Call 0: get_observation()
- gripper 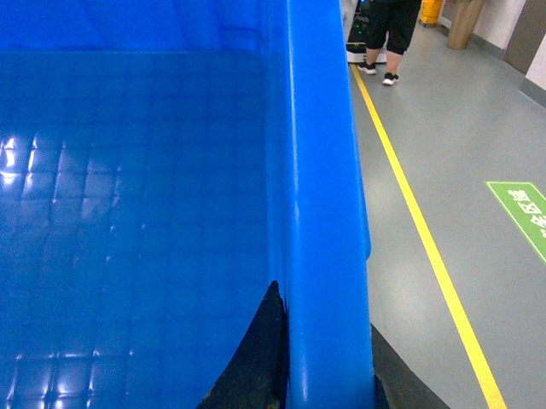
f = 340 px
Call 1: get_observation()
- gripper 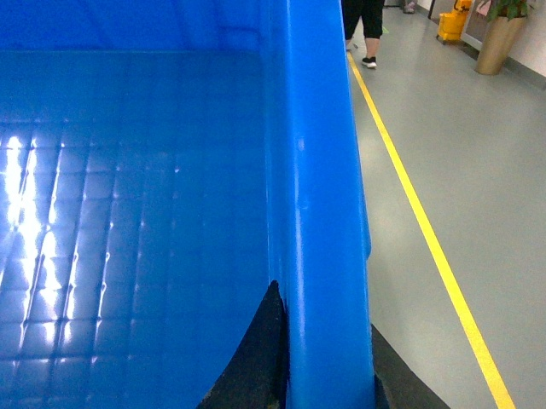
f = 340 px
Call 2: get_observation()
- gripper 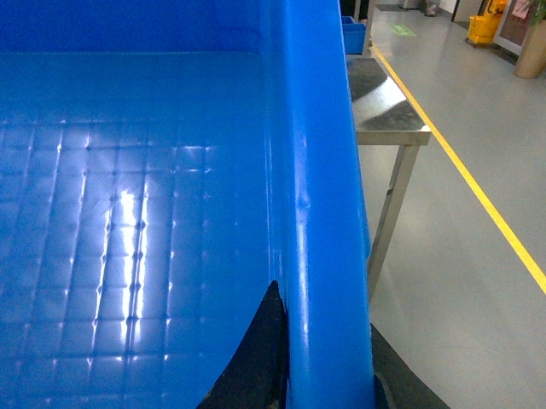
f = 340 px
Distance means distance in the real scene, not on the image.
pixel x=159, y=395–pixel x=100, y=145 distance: 18 cm.
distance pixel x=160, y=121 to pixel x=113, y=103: 4 cm.
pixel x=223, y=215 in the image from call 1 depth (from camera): 24 cm.
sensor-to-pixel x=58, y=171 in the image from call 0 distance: 25 cm.
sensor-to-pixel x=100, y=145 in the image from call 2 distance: 25 cm.
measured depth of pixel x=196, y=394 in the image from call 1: 21 cm.
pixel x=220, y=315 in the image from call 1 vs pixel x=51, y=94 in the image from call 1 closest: Pixel x=220, y=315 in the image from call 1.
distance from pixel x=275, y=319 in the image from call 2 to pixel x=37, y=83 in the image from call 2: 29 cm.
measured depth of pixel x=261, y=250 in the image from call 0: 23 cm.
